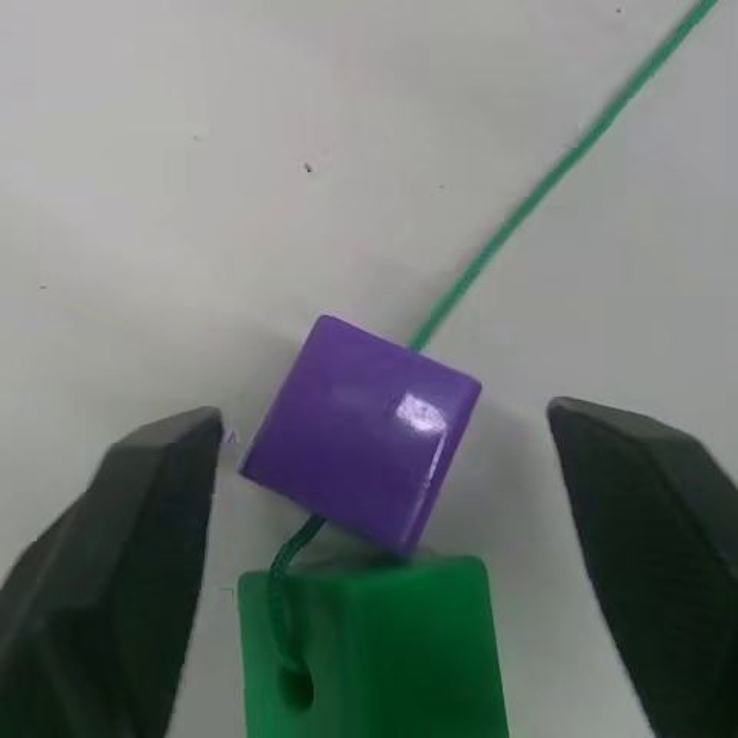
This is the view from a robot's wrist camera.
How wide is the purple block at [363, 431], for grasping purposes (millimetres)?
29 millimetres
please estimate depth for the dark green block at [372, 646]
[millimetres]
78 millimetres
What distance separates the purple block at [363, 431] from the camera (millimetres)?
95 millimetres
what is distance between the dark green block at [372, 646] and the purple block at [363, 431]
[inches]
1.2 inches
